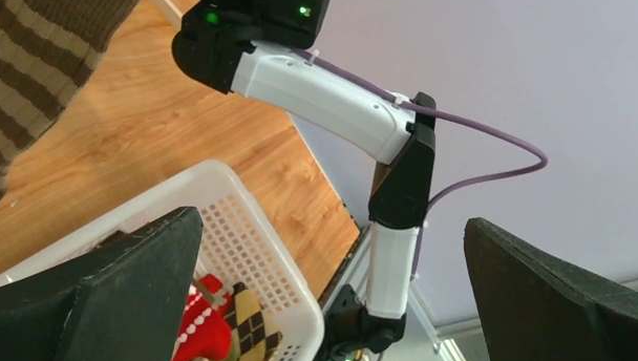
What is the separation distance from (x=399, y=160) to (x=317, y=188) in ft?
1.472

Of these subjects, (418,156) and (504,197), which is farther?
(504,197)

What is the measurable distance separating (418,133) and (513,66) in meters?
0.440

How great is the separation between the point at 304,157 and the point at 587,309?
2.698ft

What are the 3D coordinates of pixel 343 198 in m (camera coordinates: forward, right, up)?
(1.027, 0.056, -0.041)

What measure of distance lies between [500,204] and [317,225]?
0.362 m

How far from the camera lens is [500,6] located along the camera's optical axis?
73.7 centimetres

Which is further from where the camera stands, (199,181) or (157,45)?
(157,45)

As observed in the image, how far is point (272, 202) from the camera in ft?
2.509

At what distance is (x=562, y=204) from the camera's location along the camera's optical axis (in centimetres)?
82.7

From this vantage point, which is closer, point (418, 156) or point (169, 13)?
point (418, 156)

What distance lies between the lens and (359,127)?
448 millimetres

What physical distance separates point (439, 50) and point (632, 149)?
367 millimetres

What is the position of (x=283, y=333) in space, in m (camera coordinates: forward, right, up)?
(0.582, -0.044, -0.193)

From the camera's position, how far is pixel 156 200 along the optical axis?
1.526 feet

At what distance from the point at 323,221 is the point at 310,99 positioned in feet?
1.468

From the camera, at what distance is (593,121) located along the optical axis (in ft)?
2.452

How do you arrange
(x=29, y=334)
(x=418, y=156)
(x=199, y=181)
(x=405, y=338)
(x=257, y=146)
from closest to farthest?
(x=29, y=334), (x=418, y=156), (x=199, y=181), (x=257, y=146), (x=405, y=338)

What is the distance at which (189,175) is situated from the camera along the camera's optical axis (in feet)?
1.648

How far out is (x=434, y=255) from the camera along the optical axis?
3.244ft

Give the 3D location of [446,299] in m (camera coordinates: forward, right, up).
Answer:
(1.023, 0.288, -0.268)

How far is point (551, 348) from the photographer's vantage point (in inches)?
3.45

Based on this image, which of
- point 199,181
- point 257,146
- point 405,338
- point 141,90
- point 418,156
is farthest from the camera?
point 405,338
